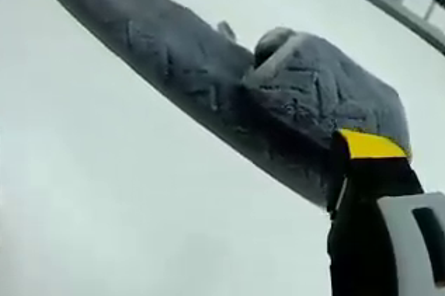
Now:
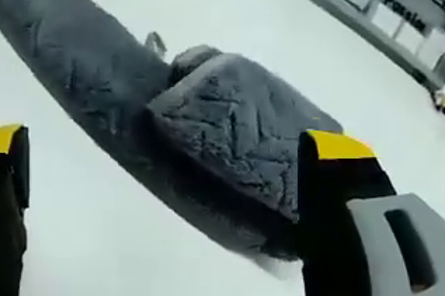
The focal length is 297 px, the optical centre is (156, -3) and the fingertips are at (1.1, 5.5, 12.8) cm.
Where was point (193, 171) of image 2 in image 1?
[284, 134]
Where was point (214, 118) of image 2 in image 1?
[302, 85]
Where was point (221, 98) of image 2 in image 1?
[306, 68]
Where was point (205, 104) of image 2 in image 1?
[293, 74]
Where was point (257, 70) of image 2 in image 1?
[327, 45]
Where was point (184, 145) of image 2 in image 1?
[278, 111]
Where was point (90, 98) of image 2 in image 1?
[189, 80]
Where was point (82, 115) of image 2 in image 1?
[179, 96]
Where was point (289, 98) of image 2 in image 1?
[356, 67]
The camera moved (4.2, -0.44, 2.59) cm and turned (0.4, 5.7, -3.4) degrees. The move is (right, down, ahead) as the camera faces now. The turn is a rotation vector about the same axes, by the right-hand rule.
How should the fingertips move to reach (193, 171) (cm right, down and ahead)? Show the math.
Same point in image 1: (284, 134)
Lens distortion: too large to triangulate
Depth by eye ~ 15.7 cm
Right of the camera ~ 2.2 cm
Down from the camera ~ 10.6 cm
Offset = (right, down, depth) - fingertips = (2.2, 10.6, 15.7) - (1.1, 5.5, 12.8) = (1.1, 5.1, 2.9) cm
Between the fingers? no
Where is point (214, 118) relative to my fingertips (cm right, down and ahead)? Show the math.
Same point in image 1: (302, 85)
Lens distortion: too large to triangulate
Depth by eye ~ 16.0 cm
Right of the camera ~ 3.3 cm
Down from the camera ~ 7.0 cm
Offset = (right, down, depth) - fingertips = (3.3, 7.0, 16.0) - (1.1, 5.5, 12.8) = (2.2, 1.5, 3.2) cm
Between the fingers? no
